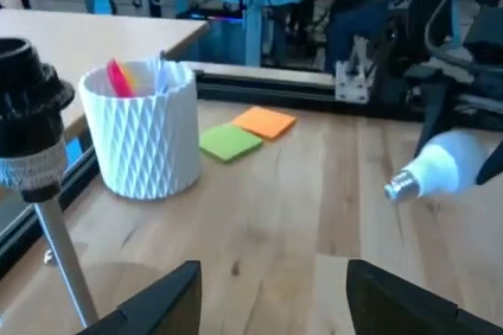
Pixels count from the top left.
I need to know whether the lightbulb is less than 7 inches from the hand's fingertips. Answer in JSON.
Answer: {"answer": false}
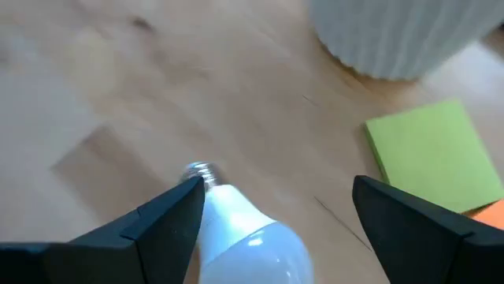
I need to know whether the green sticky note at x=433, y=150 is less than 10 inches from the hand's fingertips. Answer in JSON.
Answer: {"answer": true}
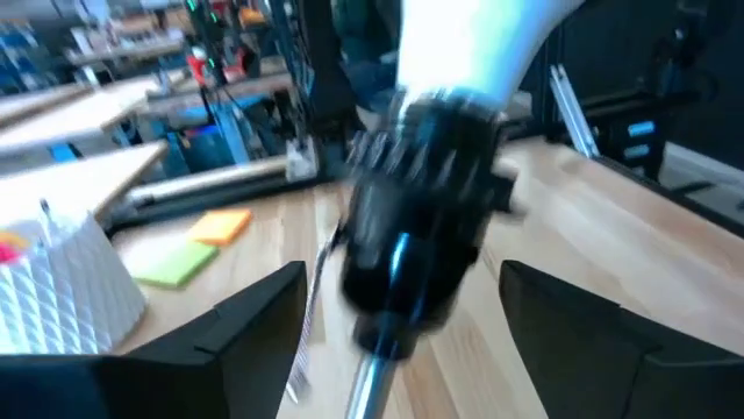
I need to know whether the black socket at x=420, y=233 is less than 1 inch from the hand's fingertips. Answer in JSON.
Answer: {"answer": true}
